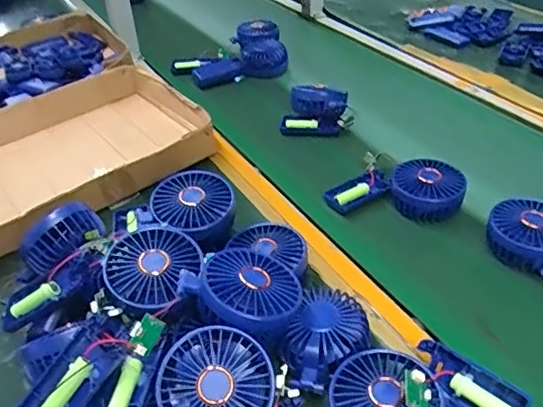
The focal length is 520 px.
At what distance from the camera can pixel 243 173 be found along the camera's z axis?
0.735 metres

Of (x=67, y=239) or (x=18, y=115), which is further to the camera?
(x=18, y=115)

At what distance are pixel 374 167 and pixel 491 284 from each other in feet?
0.736

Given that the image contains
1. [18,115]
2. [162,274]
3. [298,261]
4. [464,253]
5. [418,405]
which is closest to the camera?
[418,405]

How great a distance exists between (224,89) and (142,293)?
59.6cm

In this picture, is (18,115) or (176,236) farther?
(18,115)

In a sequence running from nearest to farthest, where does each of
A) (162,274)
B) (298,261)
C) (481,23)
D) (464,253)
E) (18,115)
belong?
1. (162,274)
2. (298,261)
3. (464,253)
4. (18,115)
5. (481,23)

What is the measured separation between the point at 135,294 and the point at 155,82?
50.6cm

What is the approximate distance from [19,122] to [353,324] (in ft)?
2.151

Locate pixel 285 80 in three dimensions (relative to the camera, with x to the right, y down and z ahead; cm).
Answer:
(2.7, -23.6, 100.4)

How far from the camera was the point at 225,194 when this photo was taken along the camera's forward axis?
0.560 m

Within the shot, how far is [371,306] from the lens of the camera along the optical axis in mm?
525

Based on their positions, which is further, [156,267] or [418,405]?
[156,267]

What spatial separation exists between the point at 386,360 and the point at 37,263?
373 millimetres

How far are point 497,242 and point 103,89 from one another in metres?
0.681

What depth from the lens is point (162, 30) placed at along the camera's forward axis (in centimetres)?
143.5

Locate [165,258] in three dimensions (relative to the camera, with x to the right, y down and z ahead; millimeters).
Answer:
(-95, 50, 469)

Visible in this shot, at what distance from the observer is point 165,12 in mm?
1468

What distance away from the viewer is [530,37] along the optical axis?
1088 mm

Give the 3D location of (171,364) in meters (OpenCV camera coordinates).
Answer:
(-0.077, 0.124, 0.403)

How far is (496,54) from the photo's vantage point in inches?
40.22

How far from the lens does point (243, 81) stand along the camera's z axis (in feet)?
3.273

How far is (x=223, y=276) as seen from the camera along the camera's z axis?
444mm
